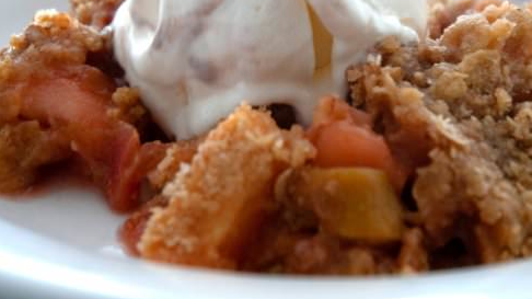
the pale yellow fruit piece longest dimension	2.0 centimetres.
